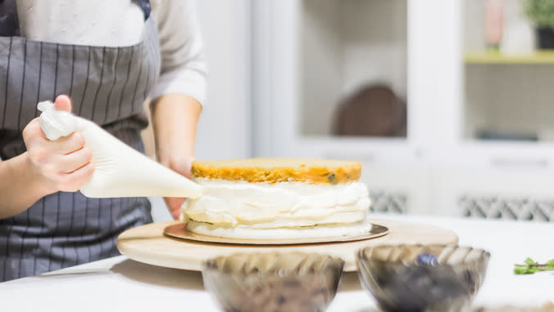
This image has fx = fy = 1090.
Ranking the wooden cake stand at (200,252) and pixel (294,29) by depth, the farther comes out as pixel (294,29).
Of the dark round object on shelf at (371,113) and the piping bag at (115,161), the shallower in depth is the piping bag.
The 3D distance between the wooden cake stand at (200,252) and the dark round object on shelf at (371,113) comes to 5.3 feet.
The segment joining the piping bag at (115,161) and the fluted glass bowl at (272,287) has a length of 1.0 feet.
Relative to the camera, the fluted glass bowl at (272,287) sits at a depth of 2.8 feet.
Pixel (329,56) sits 9.1 feet from the camera.
